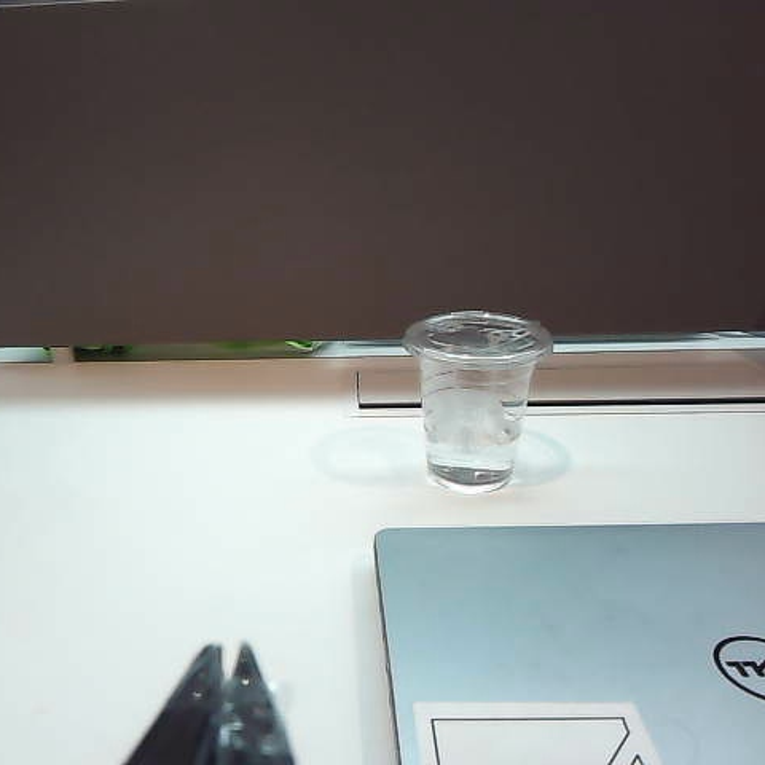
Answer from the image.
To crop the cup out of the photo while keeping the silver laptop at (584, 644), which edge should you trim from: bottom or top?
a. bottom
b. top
b. top
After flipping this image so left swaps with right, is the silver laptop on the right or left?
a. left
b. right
a. left
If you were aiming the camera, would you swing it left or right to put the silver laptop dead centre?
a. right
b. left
a. right
